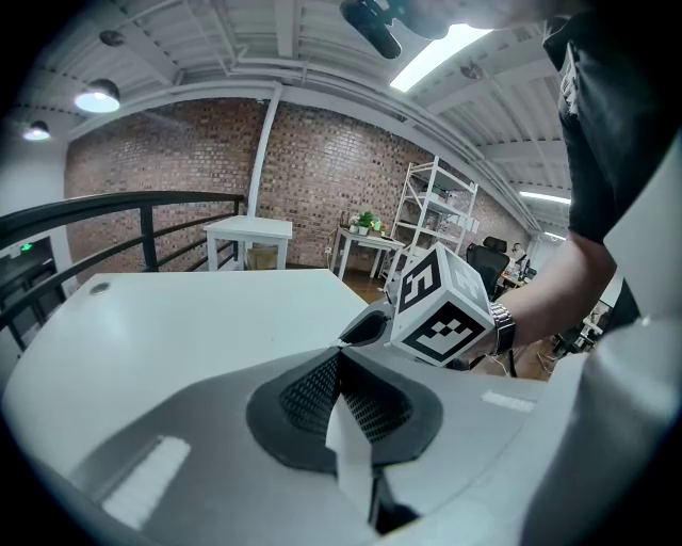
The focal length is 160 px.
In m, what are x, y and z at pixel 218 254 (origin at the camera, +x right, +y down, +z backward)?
(-1.822, -0.241, -2.008)

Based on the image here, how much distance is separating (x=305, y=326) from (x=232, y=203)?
2409mm

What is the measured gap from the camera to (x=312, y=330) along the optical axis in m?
0.299

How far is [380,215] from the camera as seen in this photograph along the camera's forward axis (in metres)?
2.496

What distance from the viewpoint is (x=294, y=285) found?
1.463ft

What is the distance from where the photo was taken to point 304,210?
7.172ft

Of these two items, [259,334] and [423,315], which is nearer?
[423,315]

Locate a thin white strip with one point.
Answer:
(351,453)

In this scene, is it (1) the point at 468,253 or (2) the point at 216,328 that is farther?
(1) the point at 468,253

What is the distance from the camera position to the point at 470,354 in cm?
13.5

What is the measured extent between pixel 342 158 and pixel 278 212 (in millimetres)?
1194

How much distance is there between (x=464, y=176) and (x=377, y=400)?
4.012 metres

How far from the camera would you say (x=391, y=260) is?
274.0cm

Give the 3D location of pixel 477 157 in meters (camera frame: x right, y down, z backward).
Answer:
(2.453, -2.078, -2.060)

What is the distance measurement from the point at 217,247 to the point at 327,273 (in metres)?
2.324

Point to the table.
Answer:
[192, 320]

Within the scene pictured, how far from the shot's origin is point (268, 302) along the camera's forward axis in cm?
34.4

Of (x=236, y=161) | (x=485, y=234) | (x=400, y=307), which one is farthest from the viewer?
(x=485, y=234)

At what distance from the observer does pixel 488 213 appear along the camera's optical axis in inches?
120.99
